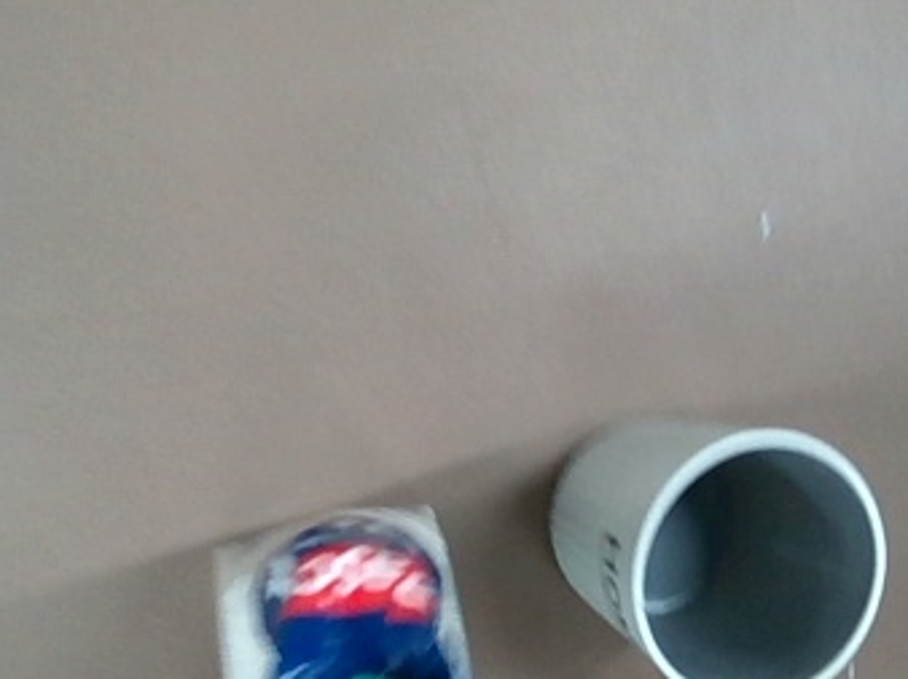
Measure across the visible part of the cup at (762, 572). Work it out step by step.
True size ≈ 11.7 cm
Endpoints: (573, 460), (866, 634)
Size in pixels = √((866 - 573)² + (634 - 460)²) = 341 px
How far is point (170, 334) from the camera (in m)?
0.34
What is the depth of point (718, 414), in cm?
40.0
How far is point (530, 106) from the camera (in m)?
0.36
